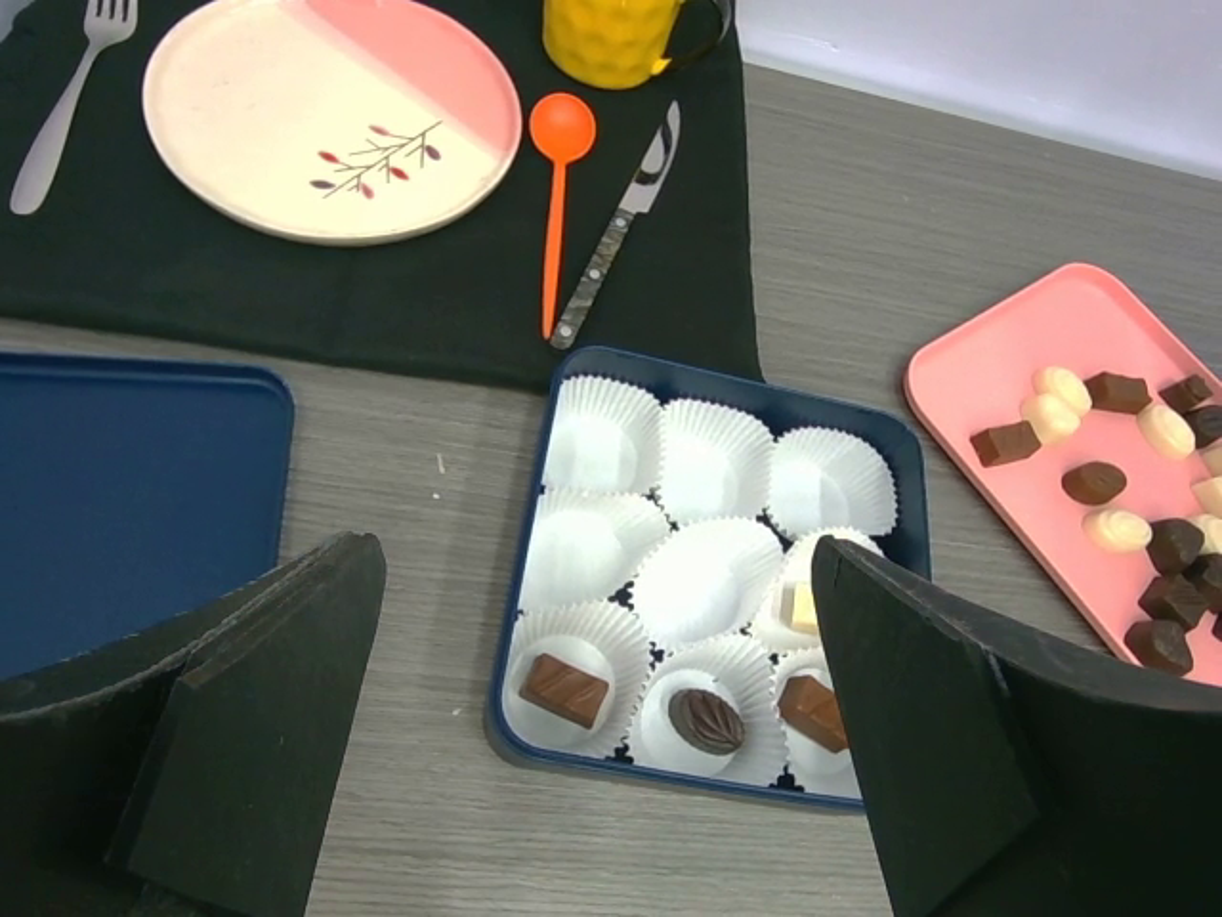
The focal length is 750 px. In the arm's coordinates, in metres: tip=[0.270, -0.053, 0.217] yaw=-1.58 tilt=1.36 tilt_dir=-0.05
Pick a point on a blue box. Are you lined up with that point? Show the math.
Blue box: at (913, 501)
Spot straight below the gripper: (509, 711)
Gap right in the picture ≈ 0.185 m
Gap up in the picture ≈ 0.097 m
Picture right, in the arm's axes = (cos(yaw), sin(yaw)) = (cos(-1.58), sin(-1.58)) = (-0.009, -1.000)
Picture up, in the arm's axes = (-sin(yaw), cos(yaw)) = (1.000, -0.009)
Move = gap right × picture right + gap up × picture up = 0.185 × (-0.009, -1.000) + 0.097 × (1.000, -0.009) = (0.095, -0.186) m
New position = tip + move = (0.270, -0.053) + (0.095, -0.186) = (0.365, -0.239) m
Length of the move = √(0.095² + (-0.186)²) = 0.209 m
Lined up (within 0.02 m)? 0.209 ≥ 0.02, so no
